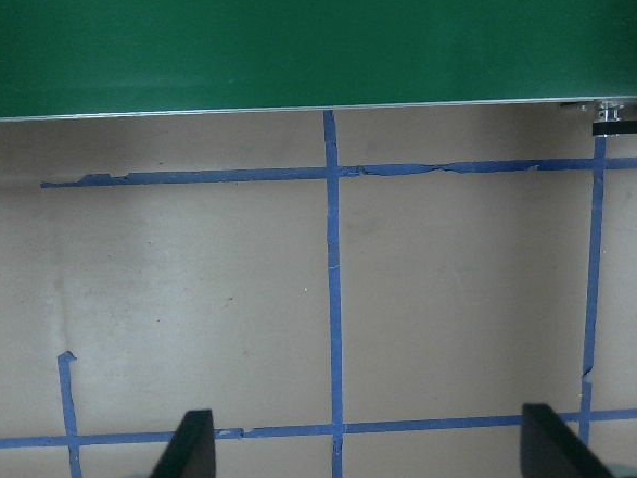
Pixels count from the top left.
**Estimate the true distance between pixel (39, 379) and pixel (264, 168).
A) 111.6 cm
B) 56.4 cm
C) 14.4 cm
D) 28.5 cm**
D)

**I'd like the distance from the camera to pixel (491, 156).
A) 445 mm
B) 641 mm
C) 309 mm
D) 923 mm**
A)

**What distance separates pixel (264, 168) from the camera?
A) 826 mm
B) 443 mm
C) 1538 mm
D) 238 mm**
B)

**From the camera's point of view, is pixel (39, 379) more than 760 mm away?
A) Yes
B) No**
B)

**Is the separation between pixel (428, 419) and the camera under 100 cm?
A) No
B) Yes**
B)

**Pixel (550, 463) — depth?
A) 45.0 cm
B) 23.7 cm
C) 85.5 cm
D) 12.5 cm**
D)

